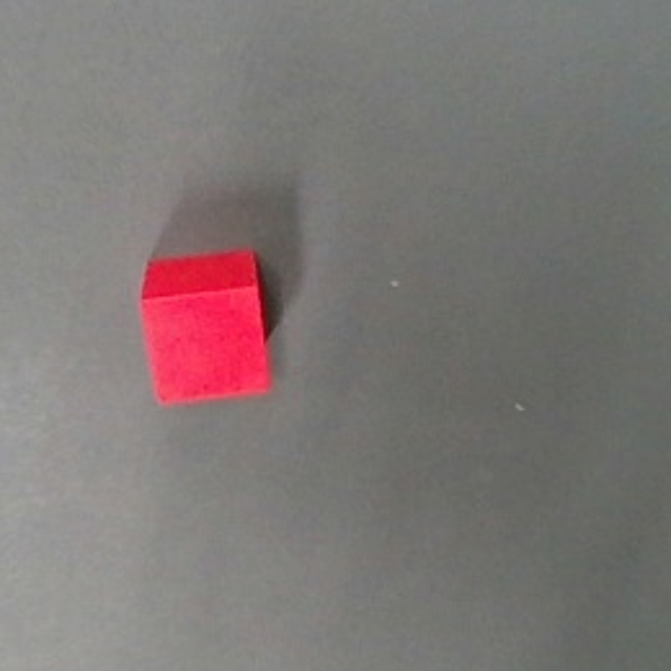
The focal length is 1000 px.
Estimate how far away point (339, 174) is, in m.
0.320
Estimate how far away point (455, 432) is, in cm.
36.9
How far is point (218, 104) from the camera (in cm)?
30.7
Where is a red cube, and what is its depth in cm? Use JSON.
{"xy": [200, 300], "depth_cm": 29.8}
